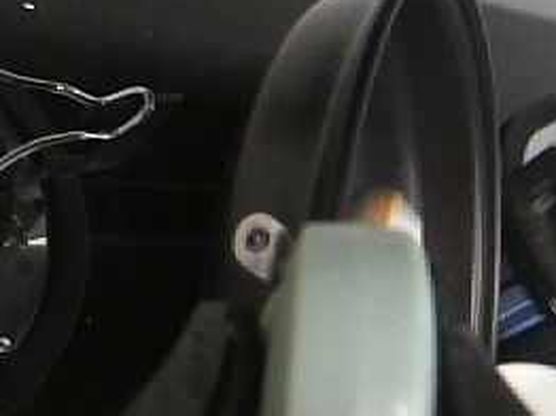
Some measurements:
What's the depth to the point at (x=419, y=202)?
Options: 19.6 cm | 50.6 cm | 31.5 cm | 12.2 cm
31.5 cm
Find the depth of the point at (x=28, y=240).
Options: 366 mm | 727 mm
366 mm
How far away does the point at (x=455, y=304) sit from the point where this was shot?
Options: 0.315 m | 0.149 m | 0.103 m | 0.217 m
0.315 m
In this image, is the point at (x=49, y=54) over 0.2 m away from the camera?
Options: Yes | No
Yes
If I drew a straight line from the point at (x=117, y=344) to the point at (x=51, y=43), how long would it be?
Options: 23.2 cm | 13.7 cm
13.7 cm
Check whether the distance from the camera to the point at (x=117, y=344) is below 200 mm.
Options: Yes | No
No
